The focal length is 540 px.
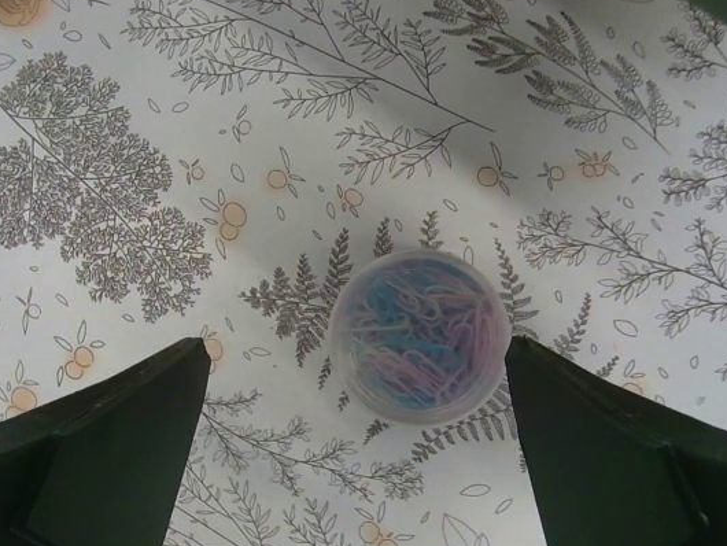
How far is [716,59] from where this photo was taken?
0.212 metres

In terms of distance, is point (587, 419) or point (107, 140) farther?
point (107, 140)

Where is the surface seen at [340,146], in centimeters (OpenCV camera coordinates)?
(-1.0, -5.3, 22.8)

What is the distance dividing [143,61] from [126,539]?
0.205m

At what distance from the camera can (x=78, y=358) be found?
0.797 ft

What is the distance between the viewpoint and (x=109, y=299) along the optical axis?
9.47 inches

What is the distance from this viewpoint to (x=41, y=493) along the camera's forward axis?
0.073 metres

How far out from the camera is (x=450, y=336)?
17.6 centimetres

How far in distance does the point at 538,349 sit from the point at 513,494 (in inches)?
4.71

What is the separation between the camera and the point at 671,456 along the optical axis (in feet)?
0.235

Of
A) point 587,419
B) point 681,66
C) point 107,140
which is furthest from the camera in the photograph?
point 107,140

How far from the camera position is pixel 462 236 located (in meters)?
0.224

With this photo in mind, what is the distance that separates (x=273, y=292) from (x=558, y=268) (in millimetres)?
120

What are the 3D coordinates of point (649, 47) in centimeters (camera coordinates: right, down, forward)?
(11.4, -9.0, 21.4)

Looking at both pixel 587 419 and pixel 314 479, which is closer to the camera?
pixel 587 419

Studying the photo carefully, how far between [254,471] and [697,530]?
0.201m

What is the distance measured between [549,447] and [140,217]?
19.5cm

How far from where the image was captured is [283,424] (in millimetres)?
234

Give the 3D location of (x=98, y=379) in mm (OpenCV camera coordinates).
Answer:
(-121, 48, 242)

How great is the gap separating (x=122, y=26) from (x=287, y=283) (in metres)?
0.135

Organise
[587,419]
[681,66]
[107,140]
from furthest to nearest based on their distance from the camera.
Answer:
[107,140]
[681,66]
[587,419]

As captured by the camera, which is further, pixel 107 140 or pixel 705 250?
pixel 107 140

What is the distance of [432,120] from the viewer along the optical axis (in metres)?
0.224
